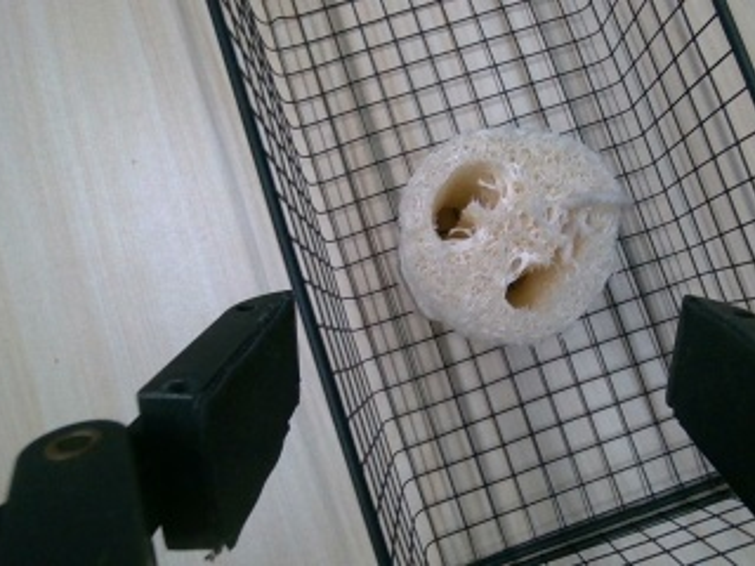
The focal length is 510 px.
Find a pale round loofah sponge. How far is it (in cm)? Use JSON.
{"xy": [515, 199], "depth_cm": 14.2}
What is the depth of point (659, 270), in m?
0.223
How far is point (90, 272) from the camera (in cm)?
21.8
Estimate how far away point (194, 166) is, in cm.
22.3
